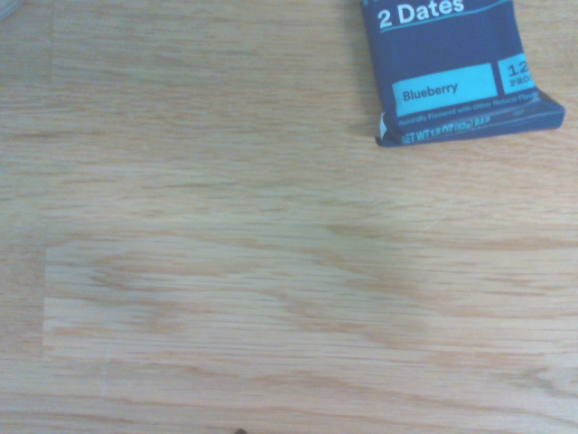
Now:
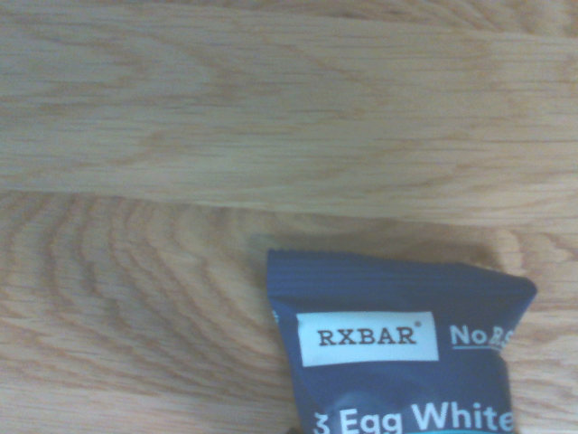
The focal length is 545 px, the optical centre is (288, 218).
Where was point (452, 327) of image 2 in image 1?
out of view
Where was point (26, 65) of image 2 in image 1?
out of view
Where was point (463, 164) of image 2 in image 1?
out of view
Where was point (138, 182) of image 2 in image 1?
out of view
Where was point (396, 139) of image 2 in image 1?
out of view
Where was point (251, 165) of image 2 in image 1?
out of view
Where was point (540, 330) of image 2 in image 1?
out of view
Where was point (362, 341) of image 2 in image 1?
out of view
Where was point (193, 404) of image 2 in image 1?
out of view
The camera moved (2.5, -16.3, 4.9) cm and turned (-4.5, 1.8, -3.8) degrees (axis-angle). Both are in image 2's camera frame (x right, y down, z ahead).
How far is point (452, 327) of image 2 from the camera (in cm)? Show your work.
Match in image 1: out of view, so can't triangulate
Depth by eye ≈ 12.0 cm
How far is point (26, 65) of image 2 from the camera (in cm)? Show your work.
Match in image 1: out of view, so can't triangulate
Depth by eye ≈ 13.7 cm
